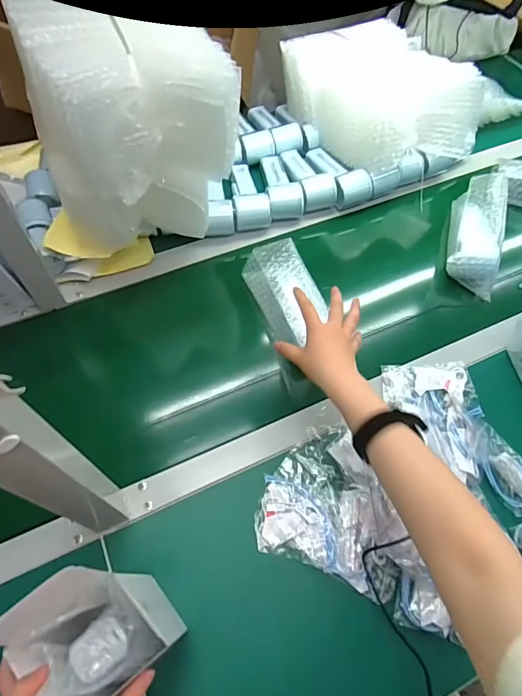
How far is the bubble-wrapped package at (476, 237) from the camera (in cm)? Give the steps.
Endpoints: (495, 172), (482, 300)
Real span ≈ 21.5 cm
Apparent span = √((495 - 482)² + (300 - 172)²) = 129 px
Focal length ≈ 430 px
Distance from the camera = focal length × real span / apparent span = 430 × 21.5 / 129 = 71.7 cm
